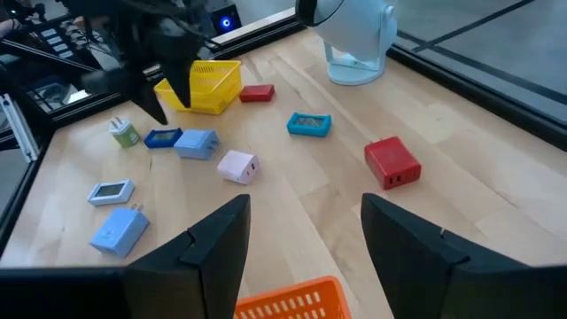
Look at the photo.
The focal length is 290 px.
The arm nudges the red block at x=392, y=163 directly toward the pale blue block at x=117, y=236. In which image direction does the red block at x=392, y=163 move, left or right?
left
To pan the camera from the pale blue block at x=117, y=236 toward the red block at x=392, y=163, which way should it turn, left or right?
right
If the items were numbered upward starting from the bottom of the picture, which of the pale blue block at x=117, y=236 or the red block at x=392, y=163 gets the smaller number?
the pale blue block
